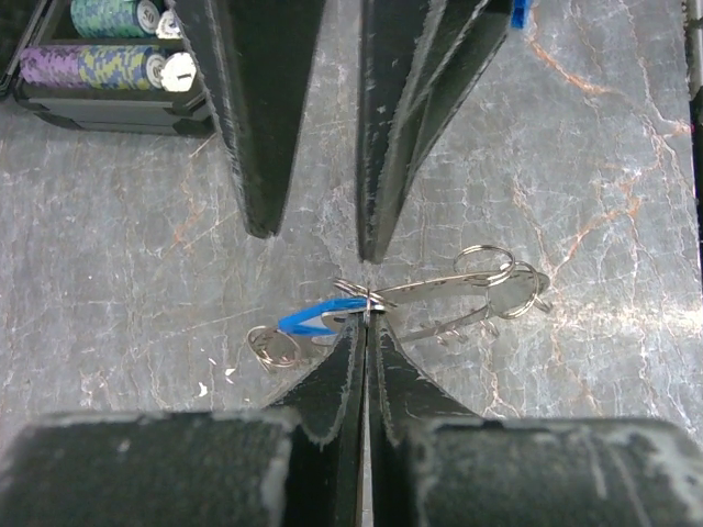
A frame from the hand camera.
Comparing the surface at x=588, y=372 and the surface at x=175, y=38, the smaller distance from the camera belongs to the surface at x=588, y=372.
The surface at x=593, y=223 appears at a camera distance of 335 mm.
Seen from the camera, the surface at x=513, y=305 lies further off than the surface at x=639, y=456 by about 300 mm.
